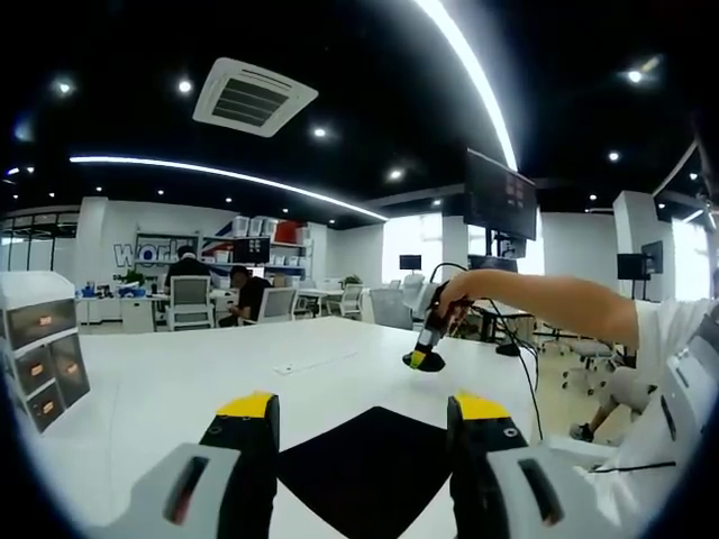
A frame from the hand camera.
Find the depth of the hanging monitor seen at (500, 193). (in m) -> around 0.926 metres
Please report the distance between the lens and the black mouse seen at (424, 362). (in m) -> around 0.541 metres
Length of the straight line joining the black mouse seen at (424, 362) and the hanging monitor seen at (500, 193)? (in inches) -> around 34.9 inches
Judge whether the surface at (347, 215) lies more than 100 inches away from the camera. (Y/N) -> Y
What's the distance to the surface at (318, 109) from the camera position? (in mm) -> around 2106 millimetres
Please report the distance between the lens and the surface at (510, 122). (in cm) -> around 183.8 centimetres
